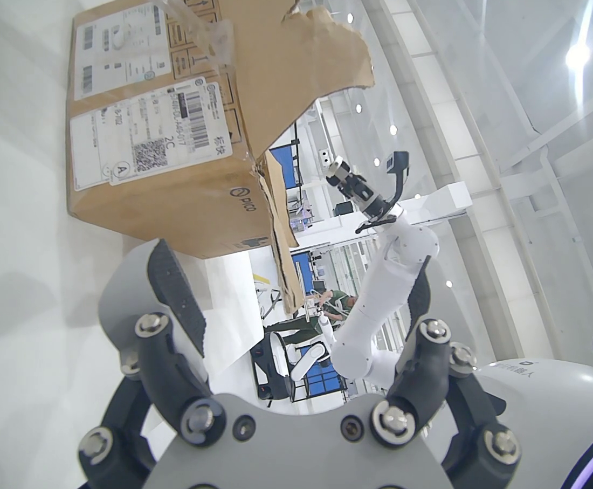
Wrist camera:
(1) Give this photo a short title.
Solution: Robot gripper in a bright workspace
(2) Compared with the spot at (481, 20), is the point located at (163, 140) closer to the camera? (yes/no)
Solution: Yes
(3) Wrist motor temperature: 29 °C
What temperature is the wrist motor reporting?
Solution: The wrist motor is reporting 29 °C.
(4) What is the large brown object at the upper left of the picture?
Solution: An open cardboard box
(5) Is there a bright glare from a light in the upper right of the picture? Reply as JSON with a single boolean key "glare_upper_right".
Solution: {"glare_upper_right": true}
